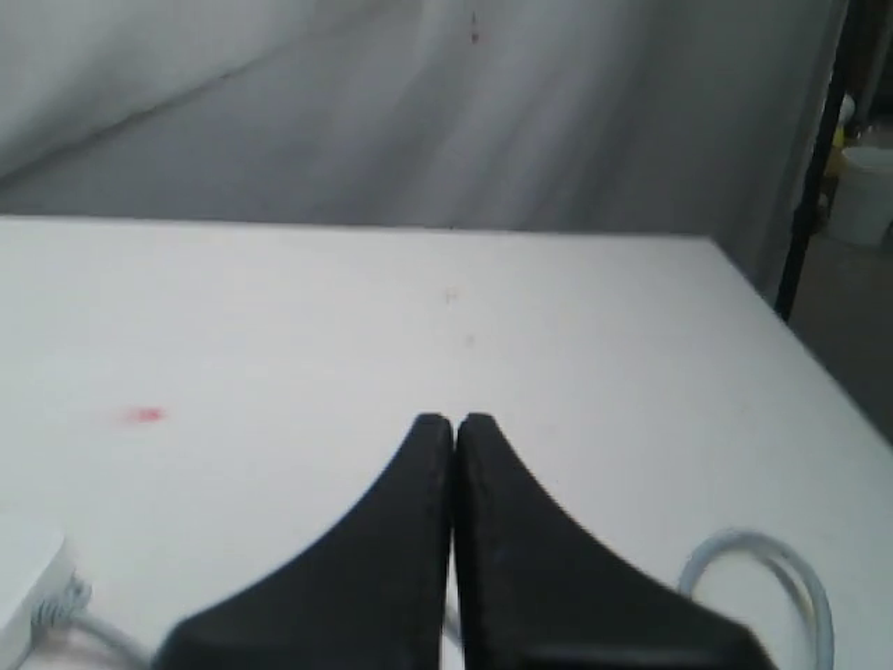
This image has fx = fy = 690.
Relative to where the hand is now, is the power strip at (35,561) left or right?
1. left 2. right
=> 1.
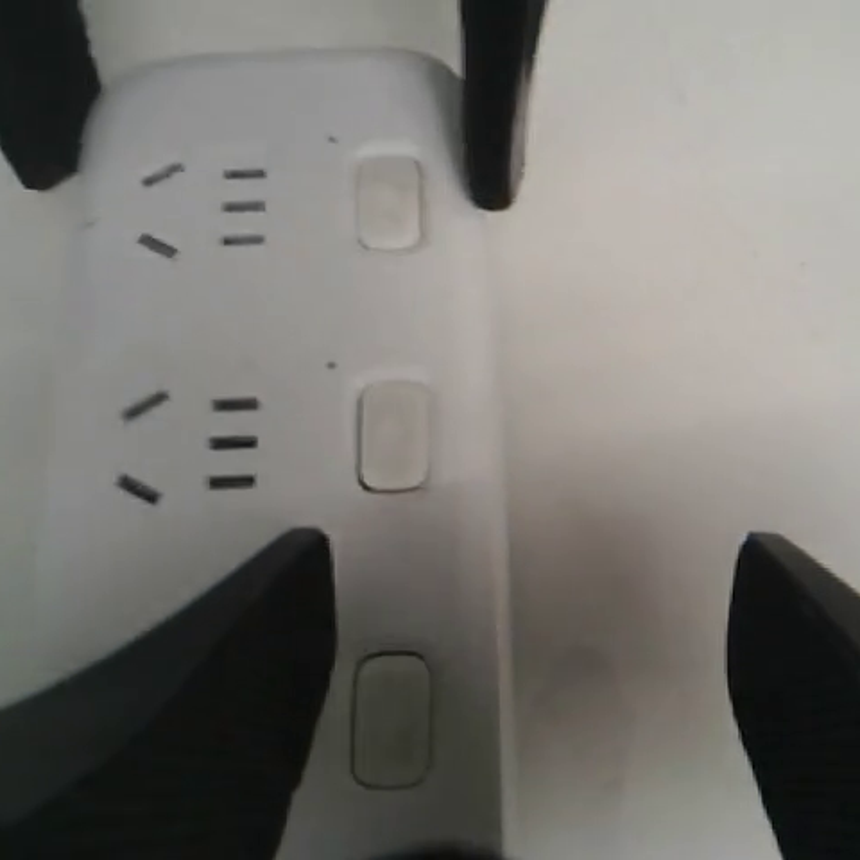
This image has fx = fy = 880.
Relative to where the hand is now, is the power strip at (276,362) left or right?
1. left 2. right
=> 1.
